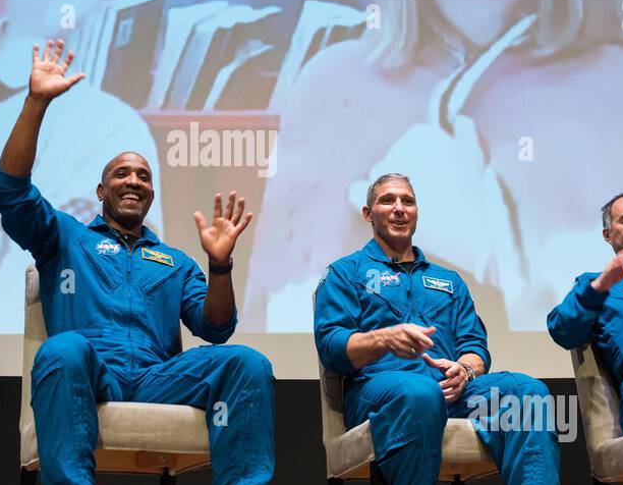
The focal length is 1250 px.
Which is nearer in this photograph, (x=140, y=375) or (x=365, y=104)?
(x=140, y=375)

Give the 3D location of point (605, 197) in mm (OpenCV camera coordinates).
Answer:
(999, -156, 4365)

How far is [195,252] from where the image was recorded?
4260 millimetres

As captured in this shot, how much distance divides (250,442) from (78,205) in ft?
5.11

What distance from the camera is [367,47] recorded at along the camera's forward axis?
439cm

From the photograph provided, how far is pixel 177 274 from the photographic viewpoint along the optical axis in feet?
11.1

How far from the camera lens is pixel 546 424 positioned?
3.18m

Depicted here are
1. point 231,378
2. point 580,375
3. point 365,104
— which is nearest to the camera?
point 231,378

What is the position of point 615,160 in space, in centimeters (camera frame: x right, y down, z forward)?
(104, -28, 438)

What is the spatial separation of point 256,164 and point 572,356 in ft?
4.09

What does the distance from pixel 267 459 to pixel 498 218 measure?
169cm

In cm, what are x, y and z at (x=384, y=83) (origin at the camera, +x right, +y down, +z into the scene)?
(25, -55, 437)

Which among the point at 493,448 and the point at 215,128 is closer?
the point at 493,448

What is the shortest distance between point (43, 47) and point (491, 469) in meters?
2.10

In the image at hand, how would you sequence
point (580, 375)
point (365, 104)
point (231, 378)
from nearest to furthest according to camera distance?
point (231, 378) < point (580, 375) < point (365, 104)

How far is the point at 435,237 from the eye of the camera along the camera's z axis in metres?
4.30

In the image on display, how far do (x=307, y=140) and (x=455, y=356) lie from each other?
1112mm

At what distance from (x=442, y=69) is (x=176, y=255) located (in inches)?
56.4

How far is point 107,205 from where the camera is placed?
3.41 m

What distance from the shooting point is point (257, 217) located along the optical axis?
4.26 meters

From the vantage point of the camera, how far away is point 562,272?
14.1 feet

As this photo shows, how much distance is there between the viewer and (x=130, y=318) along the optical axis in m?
3.22

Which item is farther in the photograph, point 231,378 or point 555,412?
point 555,412
